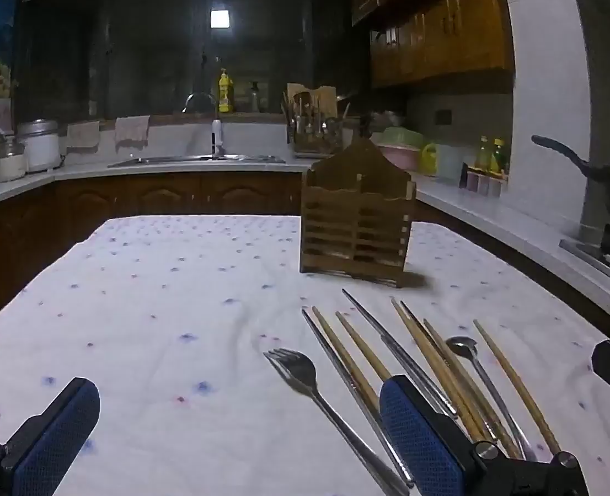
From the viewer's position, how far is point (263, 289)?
402 millimetres

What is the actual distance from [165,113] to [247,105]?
20.25 inches

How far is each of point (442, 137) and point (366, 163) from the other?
61.04 inches

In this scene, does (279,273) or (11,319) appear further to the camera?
(279,273)

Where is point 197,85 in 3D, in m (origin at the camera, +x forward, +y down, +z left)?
(1.883, -1.030, 0.621)

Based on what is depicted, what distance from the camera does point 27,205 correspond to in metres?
1.03

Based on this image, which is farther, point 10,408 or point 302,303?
point 302,303

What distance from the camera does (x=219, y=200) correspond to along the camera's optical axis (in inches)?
56.21

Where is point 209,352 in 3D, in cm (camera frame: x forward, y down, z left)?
(27.2, 8.9, 8.0)

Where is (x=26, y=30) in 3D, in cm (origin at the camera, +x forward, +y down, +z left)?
(143.2, -166.5, 182.4)

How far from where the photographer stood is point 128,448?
0.16 meters

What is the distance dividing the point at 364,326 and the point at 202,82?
6.620 feet

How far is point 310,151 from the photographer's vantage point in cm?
182.4

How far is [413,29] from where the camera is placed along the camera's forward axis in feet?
4.52

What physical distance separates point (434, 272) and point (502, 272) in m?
0.15

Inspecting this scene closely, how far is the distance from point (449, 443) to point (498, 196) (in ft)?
4.11

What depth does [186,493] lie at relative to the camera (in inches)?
5.62

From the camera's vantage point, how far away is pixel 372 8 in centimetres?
152.0

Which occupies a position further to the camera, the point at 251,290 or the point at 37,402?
the point at 251,290

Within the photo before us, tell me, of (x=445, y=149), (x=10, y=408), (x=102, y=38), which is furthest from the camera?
(x=102, y=38)

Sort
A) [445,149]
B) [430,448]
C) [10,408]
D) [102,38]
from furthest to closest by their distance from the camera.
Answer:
1. [102,38]
2. [445,149]
3. [10,408]
4. [430,448]

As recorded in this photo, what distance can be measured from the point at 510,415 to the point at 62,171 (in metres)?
1.91

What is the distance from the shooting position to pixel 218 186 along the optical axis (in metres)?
1.41
